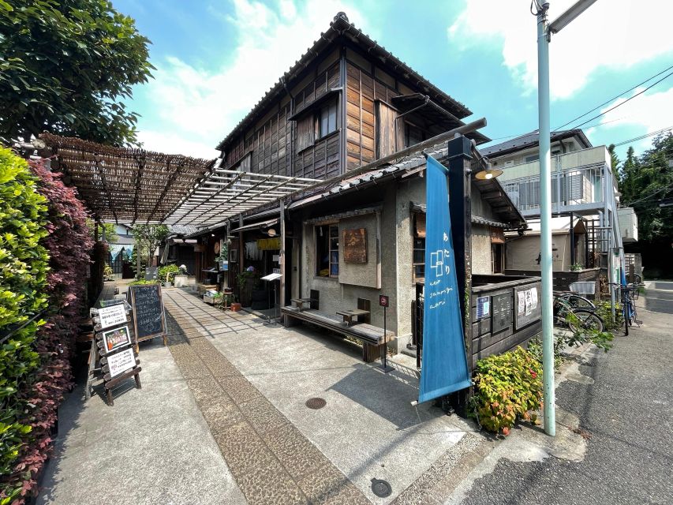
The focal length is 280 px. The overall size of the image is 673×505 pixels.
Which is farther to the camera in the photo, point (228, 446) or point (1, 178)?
point (228, 446)

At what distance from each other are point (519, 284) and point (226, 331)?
7.41m

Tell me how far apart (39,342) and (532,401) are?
19.1 feet

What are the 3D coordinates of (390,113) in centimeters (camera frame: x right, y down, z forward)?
(216, -562, 1115)

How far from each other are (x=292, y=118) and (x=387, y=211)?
741 cm

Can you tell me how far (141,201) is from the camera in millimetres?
8570

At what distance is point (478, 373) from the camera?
13.2 feet

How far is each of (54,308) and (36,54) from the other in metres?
4.66

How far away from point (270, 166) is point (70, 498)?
13.0 meters

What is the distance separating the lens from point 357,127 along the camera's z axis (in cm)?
1005

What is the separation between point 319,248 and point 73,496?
22.3 feet

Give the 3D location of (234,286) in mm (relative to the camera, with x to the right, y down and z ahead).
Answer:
(-4298, 1449, 11672)

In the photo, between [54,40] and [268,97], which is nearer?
[54,40]

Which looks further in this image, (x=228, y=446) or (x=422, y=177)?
(x=422, y=177)

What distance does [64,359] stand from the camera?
3.26m

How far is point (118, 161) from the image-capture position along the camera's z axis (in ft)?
17.1

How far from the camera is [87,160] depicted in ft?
16.7

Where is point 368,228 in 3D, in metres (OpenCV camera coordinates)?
(0.77, -0.57, 6.60)

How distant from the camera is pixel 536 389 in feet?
13.2

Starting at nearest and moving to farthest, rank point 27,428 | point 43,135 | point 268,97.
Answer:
point 27,428, point 43,135, point 268,97

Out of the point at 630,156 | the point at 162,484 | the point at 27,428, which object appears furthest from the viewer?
the point at 630,156

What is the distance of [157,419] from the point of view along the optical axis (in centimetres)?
382

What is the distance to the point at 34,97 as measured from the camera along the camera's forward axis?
15.5ft
